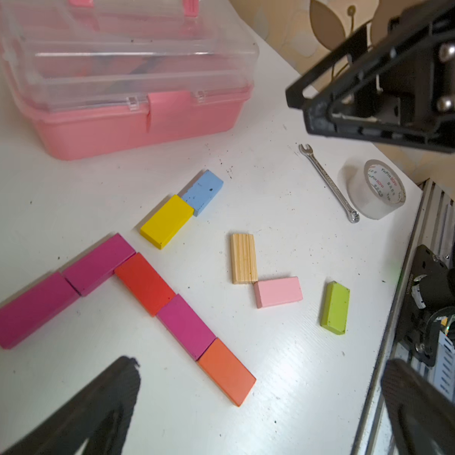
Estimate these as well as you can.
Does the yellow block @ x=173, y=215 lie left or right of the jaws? left
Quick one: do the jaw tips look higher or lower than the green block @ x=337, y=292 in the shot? lower
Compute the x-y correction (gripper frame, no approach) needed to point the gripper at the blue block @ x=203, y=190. left: 76mm, then down: 23mm
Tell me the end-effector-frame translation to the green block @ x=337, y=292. right: 104mm, then down: 147mm, then forward: 210mm
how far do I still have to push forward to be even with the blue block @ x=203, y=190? roughly 253mm
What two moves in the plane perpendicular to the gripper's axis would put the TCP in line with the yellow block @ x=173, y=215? left: 105mm, then down: 38mm
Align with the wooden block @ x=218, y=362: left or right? left
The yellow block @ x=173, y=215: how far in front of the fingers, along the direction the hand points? roughly 212mm
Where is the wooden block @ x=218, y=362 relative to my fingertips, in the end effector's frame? left: 44mm, then down: 145mm, then forward: 110mm
